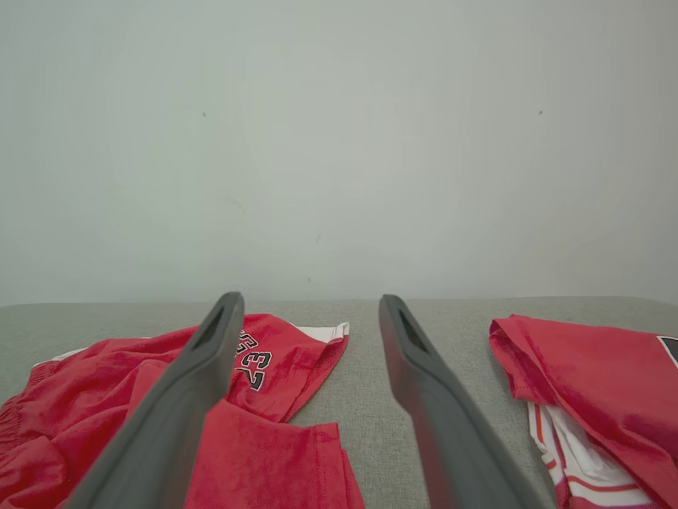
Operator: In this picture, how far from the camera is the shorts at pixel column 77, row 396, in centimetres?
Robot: 24.7 cm.
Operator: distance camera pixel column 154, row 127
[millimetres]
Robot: 615 mm.
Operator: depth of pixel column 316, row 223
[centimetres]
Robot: 67.4 cm.
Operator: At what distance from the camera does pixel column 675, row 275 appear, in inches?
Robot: 26.5 in.
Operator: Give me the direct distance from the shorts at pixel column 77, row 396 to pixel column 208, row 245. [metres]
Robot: 0.486 m.
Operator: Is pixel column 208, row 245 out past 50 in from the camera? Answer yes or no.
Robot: No.
